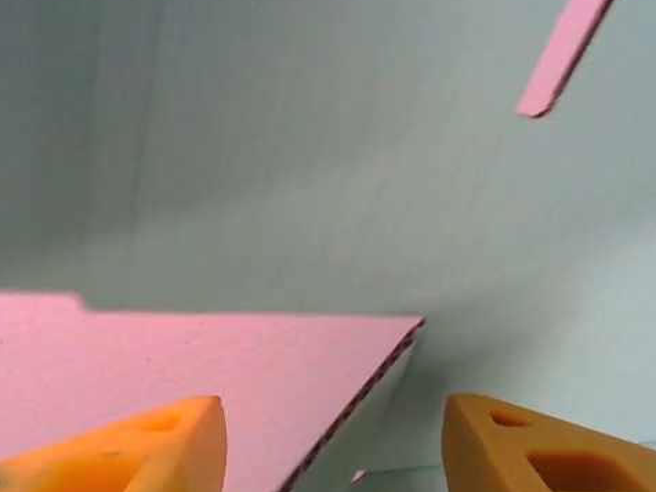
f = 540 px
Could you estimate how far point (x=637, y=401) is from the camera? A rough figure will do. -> It's about 16 cm away.
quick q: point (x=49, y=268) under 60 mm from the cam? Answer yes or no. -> no
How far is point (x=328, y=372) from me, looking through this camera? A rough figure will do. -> Depth: 15 cm.
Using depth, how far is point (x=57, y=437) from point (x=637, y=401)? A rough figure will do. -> Roughly 17 cm.
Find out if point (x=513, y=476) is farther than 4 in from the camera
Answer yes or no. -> no
